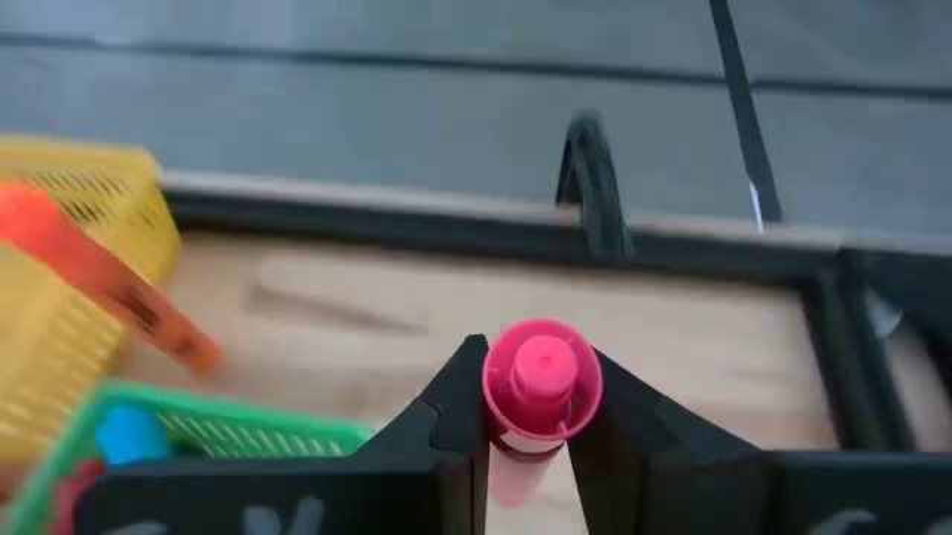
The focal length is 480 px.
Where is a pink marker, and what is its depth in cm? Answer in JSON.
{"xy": [540, 366], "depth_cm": 7.3}
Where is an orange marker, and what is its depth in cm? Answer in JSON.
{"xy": [37, 228], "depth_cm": 14.5}
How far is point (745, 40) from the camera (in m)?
1.825
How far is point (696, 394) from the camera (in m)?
0.228
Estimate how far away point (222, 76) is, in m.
1.754
